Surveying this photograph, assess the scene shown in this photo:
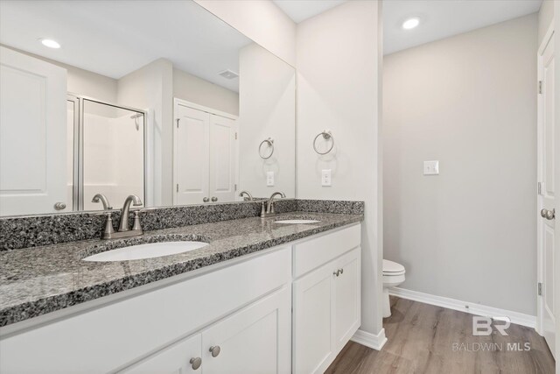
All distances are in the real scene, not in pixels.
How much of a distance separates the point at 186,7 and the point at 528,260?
9.38 feet

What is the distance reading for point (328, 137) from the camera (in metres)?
1.97

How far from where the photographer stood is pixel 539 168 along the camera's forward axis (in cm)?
192

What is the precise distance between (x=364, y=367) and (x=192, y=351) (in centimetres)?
126

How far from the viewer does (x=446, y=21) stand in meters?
2.12

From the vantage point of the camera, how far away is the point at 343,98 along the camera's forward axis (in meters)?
1.90

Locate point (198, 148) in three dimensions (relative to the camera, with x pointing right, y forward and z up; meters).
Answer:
(-0.44, 1.43, 0.21)

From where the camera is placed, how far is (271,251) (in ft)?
3.37

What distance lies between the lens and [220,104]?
5.15ft

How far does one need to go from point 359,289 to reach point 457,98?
182 cm

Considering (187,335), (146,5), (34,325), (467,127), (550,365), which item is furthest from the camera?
(467,127)

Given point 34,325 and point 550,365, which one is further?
point 550,365

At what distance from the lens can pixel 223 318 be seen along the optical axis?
0.82 m

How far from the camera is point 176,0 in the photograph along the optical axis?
4.33 ft

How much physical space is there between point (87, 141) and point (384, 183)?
2.42 m

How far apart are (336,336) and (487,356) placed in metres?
1.02

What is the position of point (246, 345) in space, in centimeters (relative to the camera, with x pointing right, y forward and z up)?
(-11, 90, -53)

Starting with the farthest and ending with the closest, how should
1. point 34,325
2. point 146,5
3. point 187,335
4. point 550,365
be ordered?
point 550,365 > point 146,5 > point 187,335 > point 34,325

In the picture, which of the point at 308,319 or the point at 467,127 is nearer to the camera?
the point at 308,319

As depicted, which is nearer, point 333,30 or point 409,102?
point 333,30

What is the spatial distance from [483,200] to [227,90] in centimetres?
218

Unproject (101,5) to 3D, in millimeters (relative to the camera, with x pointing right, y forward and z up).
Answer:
(-712, 1067, 724)

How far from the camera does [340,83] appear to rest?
192cm
